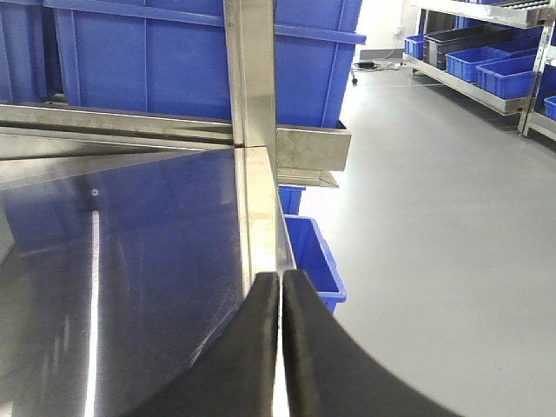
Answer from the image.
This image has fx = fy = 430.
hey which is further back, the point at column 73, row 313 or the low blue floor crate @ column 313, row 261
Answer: The low blue floor crate @ column 313, row 261.
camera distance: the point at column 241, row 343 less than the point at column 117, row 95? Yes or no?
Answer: Yes.
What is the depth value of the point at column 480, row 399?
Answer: 45.0 inches.
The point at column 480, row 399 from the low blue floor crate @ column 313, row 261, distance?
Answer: 23.1 inches.
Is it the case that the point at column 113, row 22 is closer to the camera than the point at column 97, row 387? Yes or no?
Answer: No.
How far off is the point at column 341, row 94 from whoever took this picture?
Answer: 28.7 inches.
